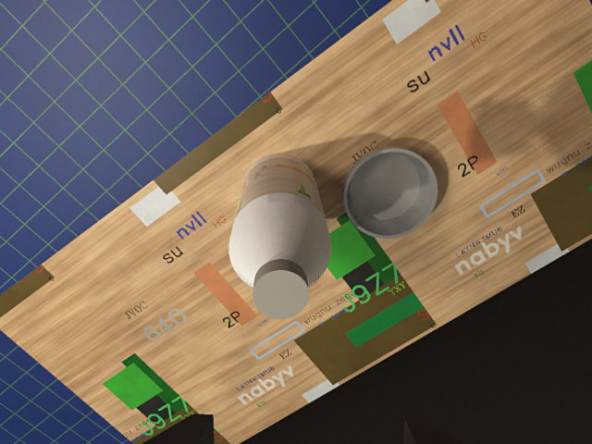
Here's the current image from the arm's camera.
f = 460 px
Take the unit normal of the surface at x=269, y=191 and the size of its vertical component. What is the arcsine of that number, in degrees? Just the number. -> 0
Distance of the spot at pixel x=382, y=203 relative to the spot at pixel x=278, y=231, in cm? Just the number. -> 17.6
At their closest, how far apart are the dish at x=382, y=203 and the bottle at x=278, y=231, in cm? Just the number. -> 2.1
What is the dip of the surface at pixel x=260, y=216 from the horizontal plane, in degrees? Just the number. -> 61
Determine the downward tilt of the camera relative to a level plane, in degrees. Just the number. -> 68
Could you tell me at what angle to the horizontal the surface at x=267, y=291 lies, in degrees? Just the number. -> 0
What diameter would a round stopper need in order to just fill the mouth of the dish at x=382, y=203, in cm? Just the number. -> 7.5
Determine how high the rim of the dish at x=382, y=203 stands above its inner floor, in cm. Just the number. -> 2.3
